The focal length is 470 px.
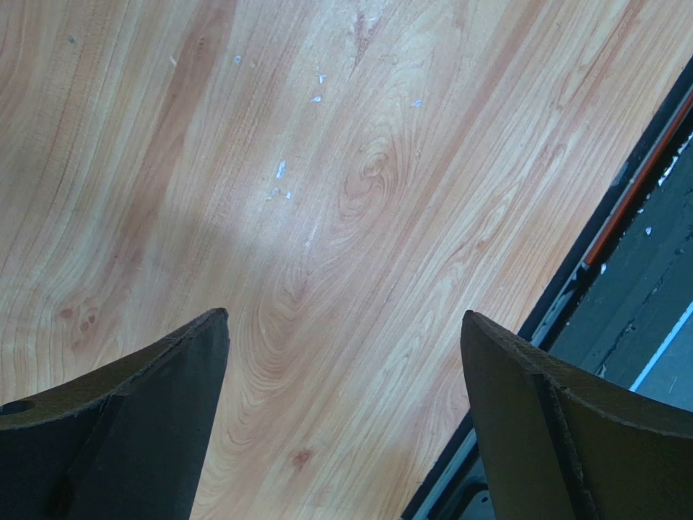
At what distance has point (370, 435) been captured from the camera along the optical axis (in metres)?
0.33

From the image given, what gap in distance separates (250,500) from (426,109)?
0.28 meters

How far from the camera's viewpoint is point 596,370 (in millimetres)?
384

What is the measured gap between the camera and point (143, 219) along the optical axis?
222 mm

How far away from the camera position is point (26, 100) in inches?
7.39

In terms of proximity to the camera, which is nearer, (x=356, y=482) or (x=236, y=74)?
(x=236, y=74)

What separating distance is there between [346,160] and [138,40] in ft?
0.35

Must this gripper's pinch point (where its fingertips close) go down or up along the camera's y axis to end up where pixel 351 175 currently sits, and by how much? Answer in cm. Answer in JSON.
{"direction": "up", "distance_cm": 6.5}

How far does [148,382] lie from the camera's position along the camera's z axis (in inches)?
3.47

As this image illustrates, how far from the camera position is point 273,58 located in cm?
21.3

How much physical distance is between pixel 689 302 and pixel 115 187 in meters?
0.44

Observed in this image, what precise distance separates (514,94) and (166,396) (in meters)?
0.24

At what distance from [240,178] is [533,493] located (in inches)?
7.31

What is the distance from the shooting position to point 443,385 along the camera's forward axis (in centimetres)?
33.7

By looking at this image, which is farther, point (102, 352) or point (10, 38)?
point (102, 352)

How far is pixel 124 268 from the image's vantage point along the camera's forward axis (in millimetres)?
227

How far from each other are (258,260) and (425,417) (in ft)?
0.60

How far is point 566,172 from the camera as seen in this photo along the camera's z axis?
29.8cm

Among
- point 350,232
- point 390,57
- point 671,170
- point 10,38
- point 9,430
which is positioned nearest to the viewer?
point 9,430

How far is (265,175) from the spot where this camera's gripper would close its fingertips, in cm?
11.2

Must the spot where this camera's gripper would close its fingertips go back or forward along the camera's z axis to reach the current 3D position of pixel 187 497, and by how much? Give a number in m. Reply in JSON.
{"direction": "back", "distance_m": 0.039}

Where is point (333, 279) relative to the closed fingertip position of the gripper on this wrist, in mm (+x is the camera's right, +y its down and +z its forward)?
(-7, -9, 121)

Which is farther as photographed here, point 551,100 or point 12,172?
point 551,100

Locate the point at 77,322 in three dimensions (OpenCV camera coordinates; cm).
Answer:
(-13.3, 3.1, 23.0)

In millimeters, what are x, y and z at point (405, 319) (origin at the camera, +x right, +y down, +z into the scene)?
(38, 38, 301)

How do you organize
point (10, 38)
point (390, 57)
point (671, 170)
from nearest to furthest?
point (10, 38), point (390, 57), point (671, 170)

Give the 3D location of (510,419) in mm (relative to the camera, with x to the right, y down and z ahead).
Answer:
(36, 35, 103)
